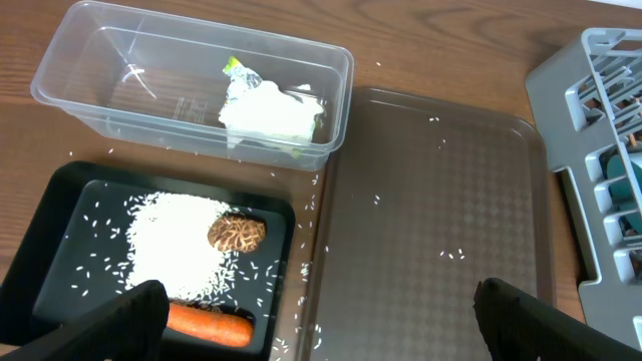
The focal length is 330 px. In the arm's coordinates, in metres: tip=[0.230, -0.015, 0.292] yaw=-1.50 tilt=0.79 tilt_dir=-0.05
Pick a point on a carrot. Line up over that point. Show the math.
Carrot: pixel (224, 329)
Where the gripper would land: (291, 293)
Error right in the picture ≈ -0.068 m
Error up in the picture ≈ -0.036 m
Picture right, in the arm's axes = (cos(yaw), sin(yaw)) = (cos(-1.50), sin(-1.50)) = (0.071, -0.997)
Picture up, in the arm's axes = (-sin(yaw), cos(yaw)) = (0.997, 0.071)
Move = error right * picture right + error up * picture up = -0.068 * (0.071, -0.997) + (-0.036) * (0.997, 0.071) = (-0.041, 0.065) m
Target = tip + move = (0.230, -0.015) + (-0.041, 0.065) = (0.189, 0.050) m
Length of the move = sqrt((-0.041)^2 + 0.065^2) = 0.077 m
Lined up already (within 0.02 m)? 0.077 >= 0.02, so no
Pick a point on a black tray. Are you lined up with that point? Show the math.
Black tray: pixel (41, 302)
Where the gripper would land: (291, 293)
Error right in the picture ≈ -0.265 m
Error up in the picture ≈ -0.012 m
Picture right, in the arm's axes = (cos(yaw), sin(yaw)) = (cos(-1.50), sin(-1.50)) = (0.071, -0.997)
Picture up, in the arm's axes = (-sin(yaw), cos(yaw)) = (0.997, 0.071)
Move = error right * picture right + error up * picture up = -0.265 * (0.071, -0.997) + (-0.012) * (0.997, 0.071) = (-0.031, 0.263) m
Target = tip + move = (0.230, -0.015) + (-0.031, 0.263) = (0.199, 0.248) m
Length of the move = sqrt((-0.031)^2 + 0.263^2) = 0.265 m
Lined up (within 0.02 m)? 0.265 >= 0.02, so no
